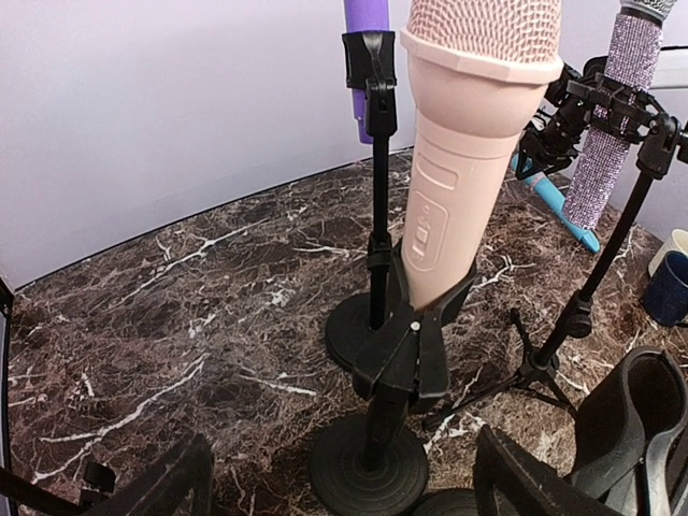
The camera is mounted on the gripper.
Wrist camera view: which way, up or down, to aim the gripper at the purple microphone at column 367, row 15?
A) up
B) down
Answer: A
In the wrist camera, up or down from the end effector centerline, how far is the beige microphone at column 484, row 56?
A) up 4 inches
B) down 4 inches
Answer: A
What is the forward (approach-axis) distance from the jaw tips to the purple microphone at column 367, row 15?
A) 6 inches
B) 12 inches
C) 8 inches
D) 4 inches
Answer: C
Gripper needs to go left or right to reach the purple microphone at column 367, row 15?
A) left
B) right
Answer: B
